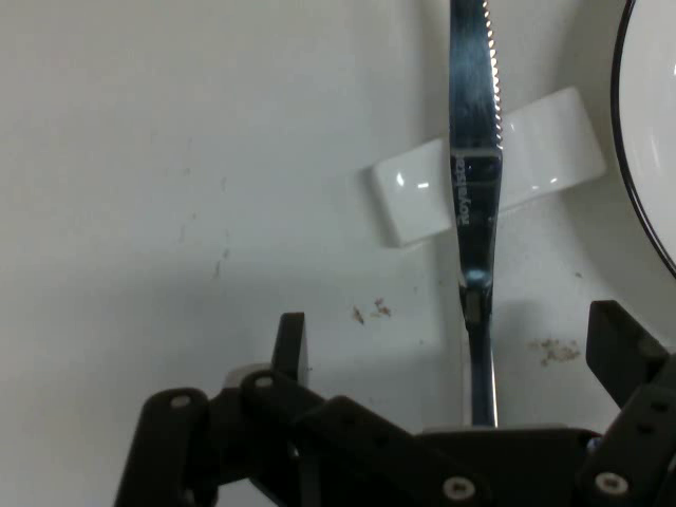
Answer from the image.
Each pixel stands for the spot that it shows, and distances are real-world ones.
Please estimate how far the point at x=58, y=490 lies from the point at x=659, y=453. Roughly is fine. 0.23 meters
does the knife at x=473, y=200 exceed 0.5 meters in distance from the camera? No
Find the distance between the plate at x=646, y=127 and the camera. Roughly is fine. 0.20 meters
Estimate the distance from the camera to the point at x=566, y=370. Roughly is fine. 0.23 meters
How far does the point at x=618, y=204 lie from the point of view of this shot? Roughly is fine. 0.22 meters
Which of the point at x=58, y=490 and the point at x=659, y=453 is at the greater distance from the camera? The point at x=58, y=490
